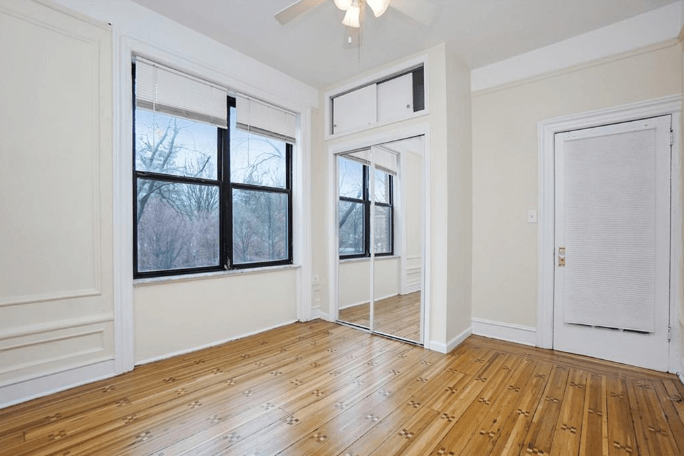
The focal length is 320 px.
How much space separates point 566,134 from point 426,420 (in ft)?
9.34

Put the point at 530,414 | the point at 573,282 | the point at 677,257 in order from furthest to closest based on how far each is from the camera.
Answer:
the point at 573,282, the point at 677,257, the point at 530,414

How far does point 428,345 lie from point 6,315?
3.28 m

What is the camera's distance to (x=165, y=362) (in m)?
2.78

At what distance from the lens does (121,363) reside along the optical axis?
2548 millimetres

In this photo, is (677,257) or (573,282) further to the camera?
(573,282)

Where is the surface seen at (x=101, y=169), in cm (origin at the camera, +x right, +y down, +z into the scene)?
(-187, -45, 248)

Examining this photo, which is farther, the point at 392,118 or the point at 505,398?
the point at 392,118

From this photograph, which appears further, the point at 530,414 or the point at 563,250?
the point at 563,250

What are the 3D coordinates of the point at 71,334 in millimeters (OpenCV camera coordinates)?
(-1970, 777, 2331)

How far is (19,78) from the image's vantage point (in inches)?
84.1

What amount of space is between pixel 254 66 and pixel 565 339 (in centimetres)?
420

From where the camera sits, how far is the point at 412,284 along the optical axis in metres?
3.37

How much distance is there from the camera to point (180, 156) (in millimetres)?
3083

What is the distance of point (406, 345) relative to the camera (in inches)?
128

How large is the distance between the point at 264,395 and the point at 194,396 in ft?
1.58

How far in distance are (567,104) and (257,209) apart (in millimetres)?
3319

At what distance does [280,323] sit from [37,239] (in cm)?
236

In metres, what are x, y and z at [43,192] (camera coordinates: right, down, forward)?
(-2.08, -0.25, 2.23)

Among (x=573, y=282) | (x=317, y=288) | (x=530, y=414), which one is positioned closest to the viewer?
(x=530, y=414)

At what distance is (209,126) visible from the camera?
10.8 ft

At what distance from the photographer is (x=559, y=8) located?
8.45 feet

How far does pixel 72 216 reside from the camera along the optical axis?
235 cm
